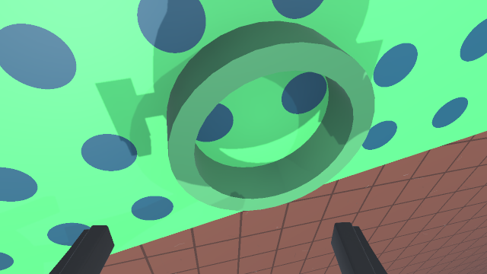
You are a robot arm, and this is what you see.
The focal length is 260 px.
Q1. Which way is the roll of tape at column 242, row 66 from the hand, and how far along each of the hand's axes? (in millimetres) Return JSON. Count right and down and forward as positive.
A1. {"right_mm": 8, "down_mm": -60, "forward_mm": 20}

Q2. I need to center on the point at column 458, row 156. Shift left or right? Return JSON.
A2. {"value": "right"}

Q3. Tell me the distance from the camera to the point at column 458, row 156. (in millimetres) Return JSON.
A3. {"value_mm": 219}

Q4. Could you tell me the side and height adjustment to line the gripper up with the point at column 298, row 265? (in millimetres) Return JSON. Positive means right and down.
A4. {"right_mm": 68, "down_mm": 174}

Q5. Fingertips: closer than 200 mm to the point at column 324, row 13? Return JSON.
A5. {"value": true}

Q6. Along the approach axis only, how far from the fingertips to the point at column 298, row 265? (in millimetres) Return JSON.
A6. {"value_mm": 116}

